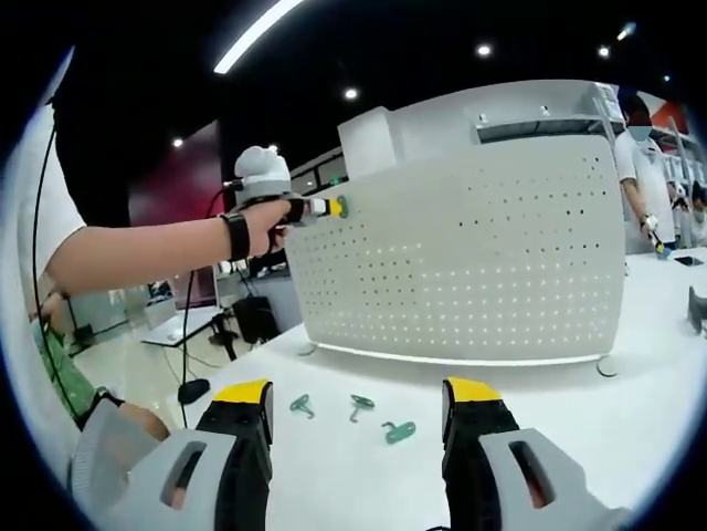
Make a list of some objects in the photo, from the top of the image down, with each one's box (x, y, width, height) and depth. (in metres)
1. white pegboard: [287, 136, 337, 227]; 0.298 m
2. black wristwatch: [219, 212, 32, 49]; 0.235 m
3. white table: [141, 306, 80, 41]; 0.586 m
4. green hook: [349, 395, 25, 28]; 0.345 m
5. green hook: [382, 421, 34, 24]; 0.252 m

